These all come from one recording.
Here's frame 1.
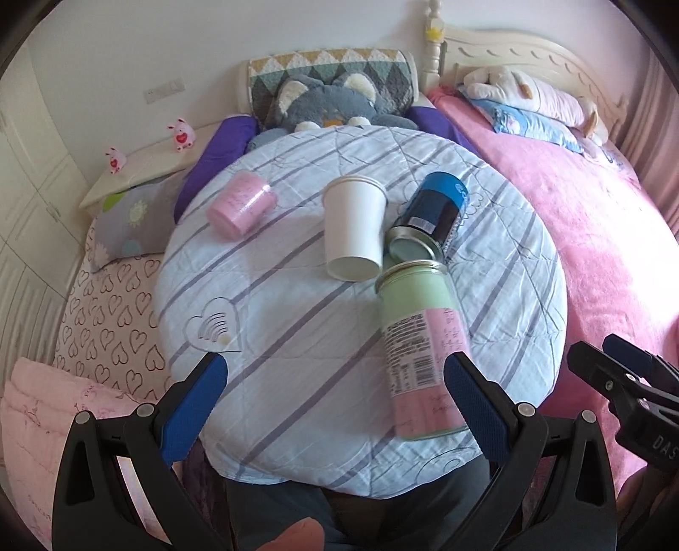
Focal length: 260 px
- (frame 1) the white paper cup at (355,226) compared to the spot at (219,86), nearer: The white paper cup at (355,226)
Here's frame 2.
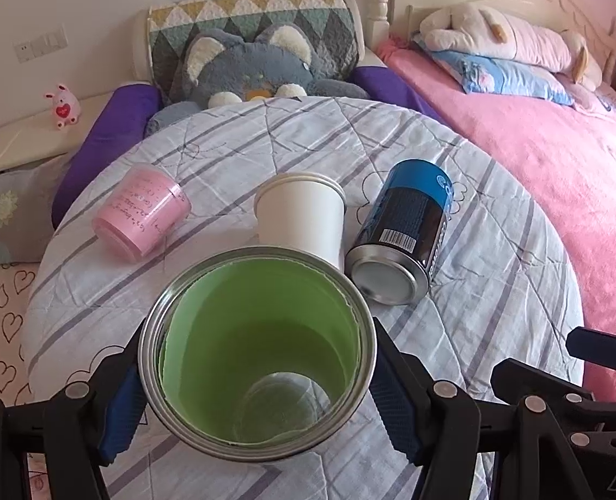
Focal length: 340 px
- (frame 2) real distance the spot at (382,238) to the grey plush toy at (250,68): 30.7in
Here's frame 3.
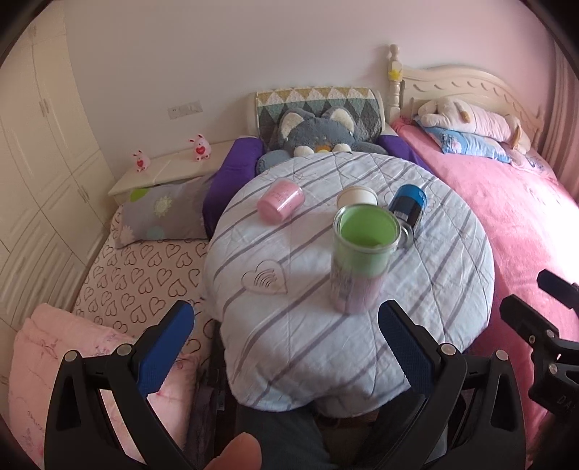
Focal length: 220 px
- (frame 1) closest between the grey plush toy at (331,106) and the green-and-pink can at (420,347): The green-and-pink can
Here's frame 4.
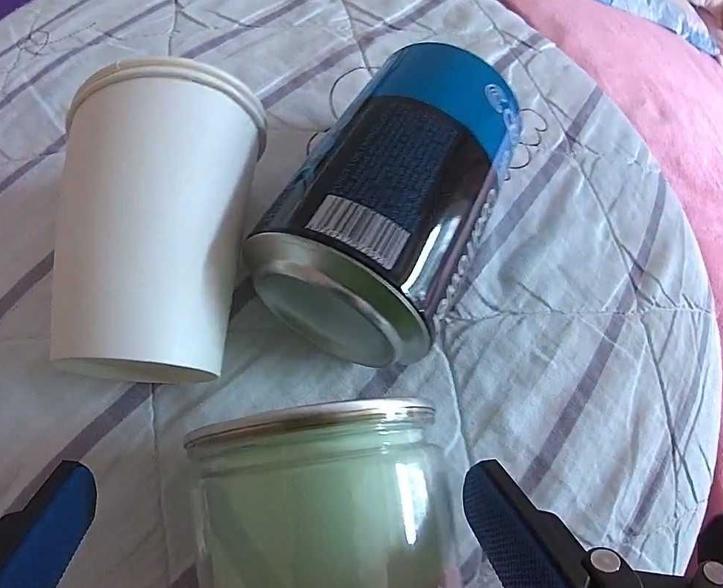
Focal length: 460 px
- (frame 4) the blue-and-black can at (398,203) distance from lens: 4.6in
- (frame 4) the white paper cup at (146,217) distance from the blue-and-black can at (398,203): 2.6in
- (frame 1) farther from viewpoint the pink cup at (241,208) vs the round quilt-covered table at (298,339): The pink cup
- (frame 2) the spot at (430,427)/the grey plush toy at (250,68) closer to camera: The spot at (430,427)
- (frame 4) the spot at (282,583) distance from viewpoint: 2.9in
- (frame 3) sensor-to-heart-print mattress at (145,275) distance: 35.2in
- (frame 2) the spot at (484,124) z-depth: 29.2in
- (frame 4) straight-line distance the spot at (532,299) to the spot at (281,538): 5.6in
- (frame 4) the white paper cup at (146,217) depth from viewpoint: 4.3in
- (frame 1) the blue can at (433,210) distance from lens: 9.2in
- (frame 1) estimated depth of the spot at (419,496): 10.8in
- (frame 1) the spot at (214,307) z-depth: 9.9in
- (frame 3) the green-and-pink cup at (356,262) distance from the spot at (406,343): 4.9in
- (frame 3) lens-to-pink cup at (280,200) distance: 14.6in
